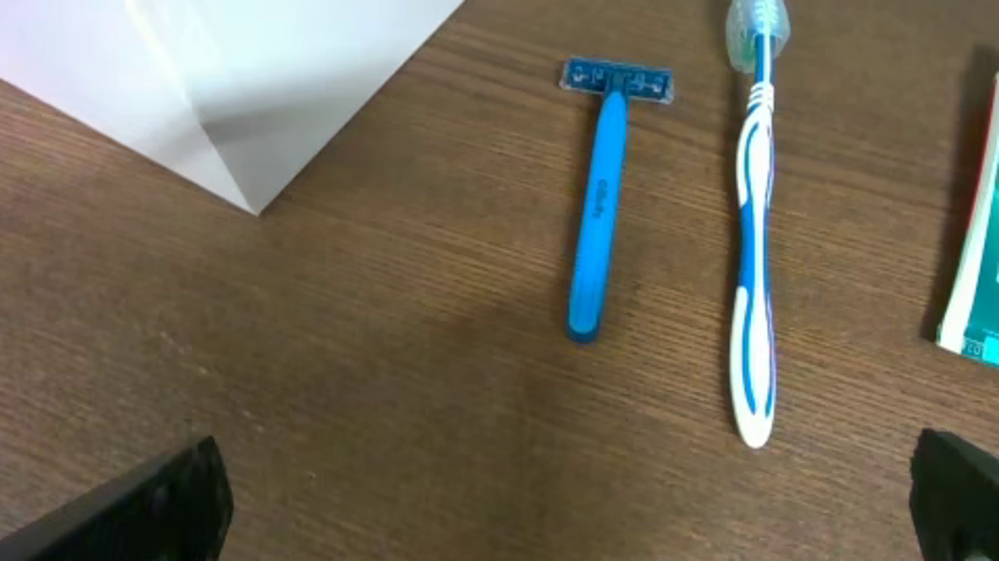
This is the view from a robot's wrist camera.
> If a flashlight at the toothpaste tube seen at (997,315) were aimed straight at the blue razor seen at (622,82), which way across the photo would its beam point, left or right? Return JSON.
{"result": "left"}
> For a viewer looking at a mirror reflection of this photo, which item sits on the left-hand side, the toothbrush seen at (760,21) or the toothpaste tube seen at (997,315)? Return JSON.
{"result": "the toothpaste tube"}
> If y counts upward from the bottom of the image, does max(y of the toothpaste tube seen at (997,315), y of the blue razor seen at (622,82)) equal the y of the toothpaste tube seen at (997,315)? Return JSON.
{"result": "no"}
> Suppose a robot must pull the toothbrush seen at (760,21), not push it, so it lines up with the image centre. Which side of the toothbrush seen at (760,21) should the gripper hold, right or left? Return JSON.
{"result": "left"}
